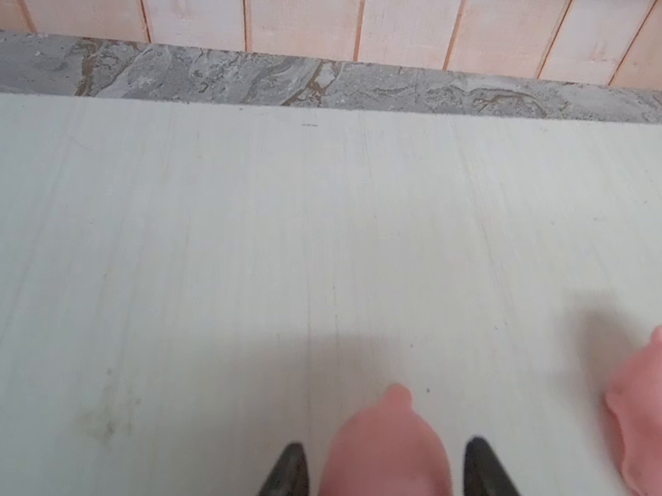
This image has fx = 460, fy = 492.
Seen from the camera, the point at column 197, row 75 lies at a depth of 11.1 inches.
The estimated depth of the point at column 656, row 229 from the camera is 6.4 inches.
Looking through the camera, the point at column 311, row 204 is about 6.2 inches away.
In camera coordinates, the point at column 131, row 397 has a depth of 5.0 inches.
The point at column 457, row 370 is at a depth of 5.2 inches.
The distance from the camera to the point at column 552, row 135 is 7.2 inches.
